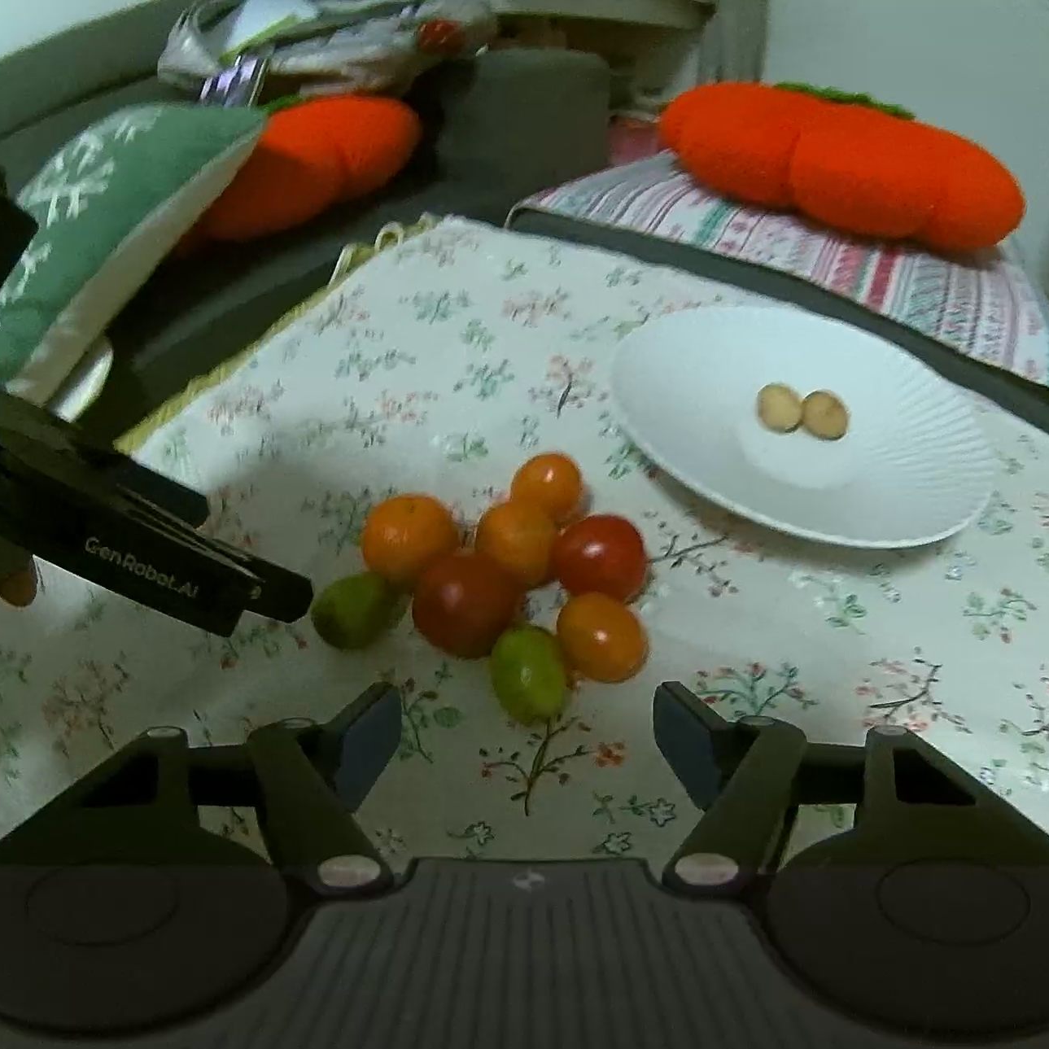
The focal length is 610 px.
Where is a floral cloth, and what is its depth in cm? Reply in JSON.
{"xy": [1026, 640], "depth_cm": 22.1}
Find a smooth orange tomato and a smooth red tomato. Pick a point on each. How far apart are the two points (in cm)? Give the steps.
Smooth orange tomato: pixel (605, 644), depth: about 21.3 cm
Smooth red tomato: pixel (596, 552), depth: about 23.3 cm
Difference in the image plane: about 3.3 cm
Depth difference = 23.3 - 21.3 = 2.0 cm
Straight-line distance = sqrt(difference in the image plane^2 + depth difference^2) = sqrt(3.3^2 + 2.0^2) = 3.9 cm
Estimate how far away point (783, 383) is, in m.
0.335
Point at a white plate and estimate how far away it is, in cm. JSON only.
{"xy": [908, 475], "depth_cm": 26.8}
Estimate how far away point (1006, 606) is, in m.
0.236
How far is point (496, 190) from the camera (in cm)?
58.3
